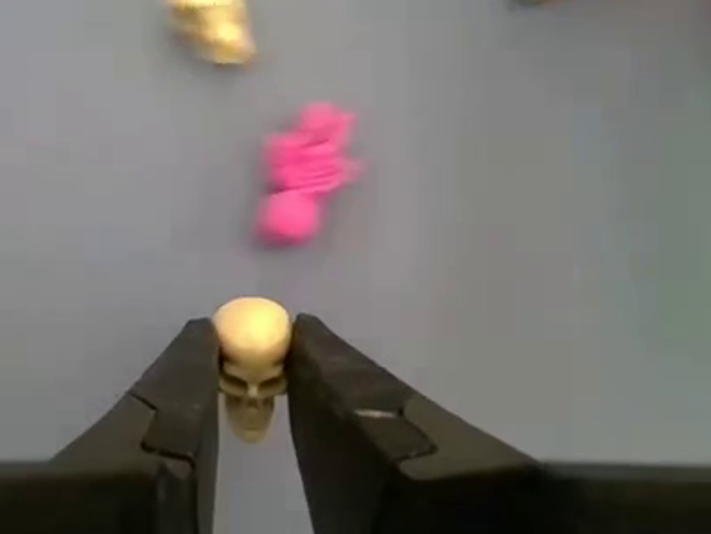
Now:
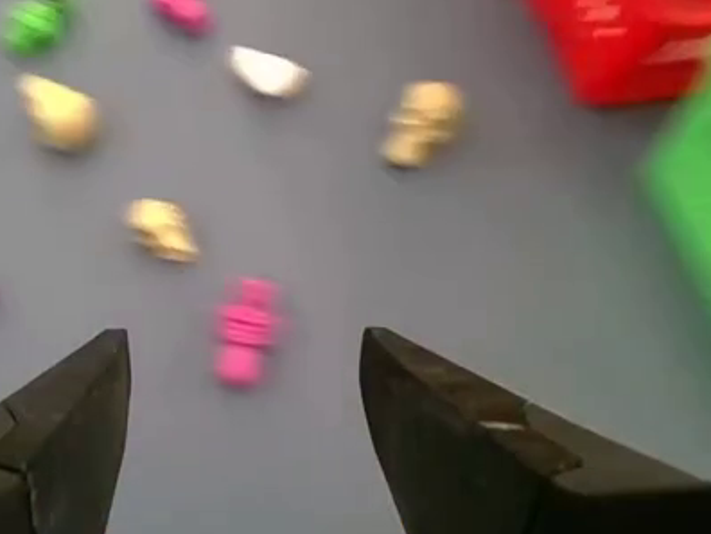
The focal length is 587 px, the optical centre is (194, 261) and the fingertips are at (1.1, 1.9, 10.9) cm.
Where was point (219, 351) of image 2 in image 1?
[262, 197]
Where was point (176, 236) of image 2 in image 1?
[231, 26]
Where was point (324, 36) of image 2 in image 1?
out of view
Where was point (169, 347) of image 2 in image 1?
[198, 184]
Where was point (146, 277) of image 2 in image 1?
[177, 79]
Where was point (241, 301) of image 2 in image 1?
[298, 132]
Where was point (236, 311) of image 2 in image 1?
[289, 146]
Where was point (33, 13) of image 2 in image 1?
out of view
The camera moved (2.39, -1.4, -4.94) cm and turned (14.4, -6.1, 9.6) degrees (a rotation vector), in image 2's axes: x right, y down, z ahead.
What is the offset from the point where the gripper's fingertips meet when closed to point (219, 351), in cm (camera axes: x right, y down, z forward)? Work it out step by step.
Match in image 1: (262, 197)
Lens distortion: small
Corrected for the turn = (262, 197) rotated by (-14.4, 6.1, -9.6) degrees = (327, 329)
Shift in x = 327 − 219 = 108 px
Pixels from centre = 327 − 194 = 133 px
Depth = (focal length × move right − pixels from centre × move ahead) / shift = (587 × 2.39 − 133 × (-4.94)) / 108 = (1402.93 − (-657.02)) / 108 = 2059.95 / 108 = 19.1 cm
Right of the camera = (x − centre x) × depth / focal length = (219 − 194) × 19.1 / 587 = 0.8 cm
Down from the camera = (y − centre y) × depth / focal length = (351 − 261) × 19.1 / 587 = 2.9 cm
From the fingertips = (right, down, depth) − fingertips = (0.8, 2.9, 19.1) − (1.1, 1.9, 10.9) = (-0.3, 1.0, 8.2) cm
Is that point where the fingertips would close? no
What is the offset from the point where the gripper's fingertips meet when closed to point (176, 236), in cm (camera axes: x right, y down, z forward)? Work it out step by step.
Match in image 1: (231, 26)
Lens distortion: small
Corrected for the turn = (231, 26) rotated by (-14.4, 6.1, -9.6) degrees = (264, 175)
Shift in x = 264 − 176 = 88 px
Pixels from centre = 264 − 194 = 70 px
Depth = (focal length × move right − pixels from centre × move ahead) / shift = (587 × 2.39 − 70 × (-4.94)) / 88 = (1402.93 − (-345.8)) / 88 = 1748.73 / 88 = 19.9 cm
Right of the camera = (x − centre x) × depth / focal length = (176 − 194) × 19.9 / 587 = -0.6 cm
Down from the camera = (y − centre y) × depth / focal length = (236 − 261) × 19.9 / 587 = -0.8 cm
From the fingertips = (right, down, depth) − fingertips = (-0.6, -0.8, 19.9) − (1.1, 1.9, 10.9) = (-1.7, -2.7, 9.0) cm
Is that point where the fingertips would close? no
